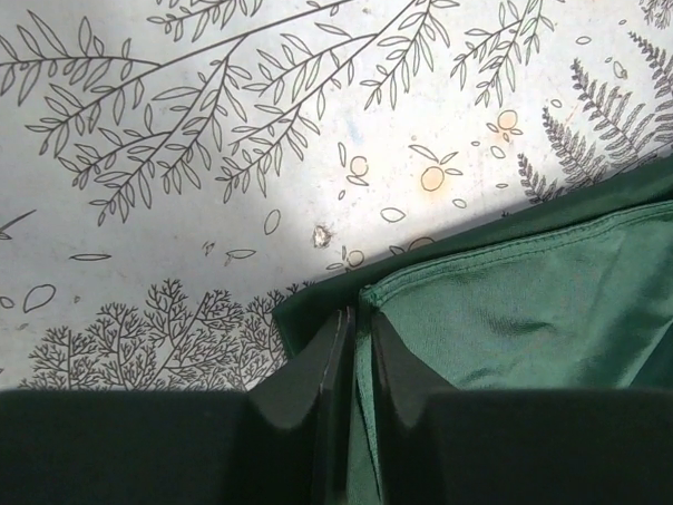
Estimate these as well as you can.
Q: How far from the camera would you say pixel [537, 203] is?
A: Looks like 173 millimeters.
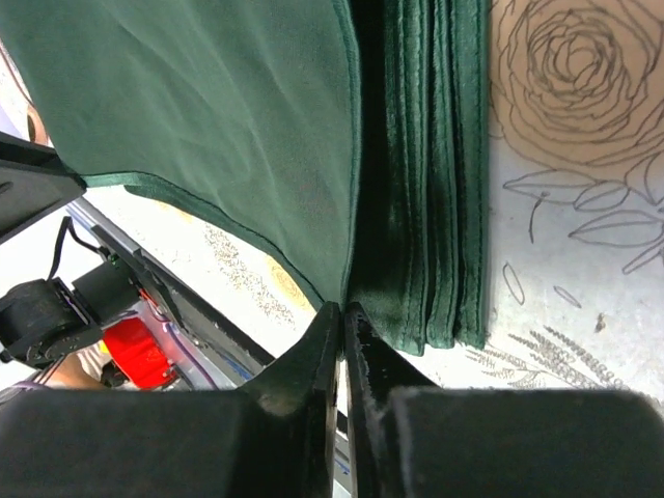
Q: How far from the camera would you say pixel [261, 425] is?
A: Looks like 37 millimeters.
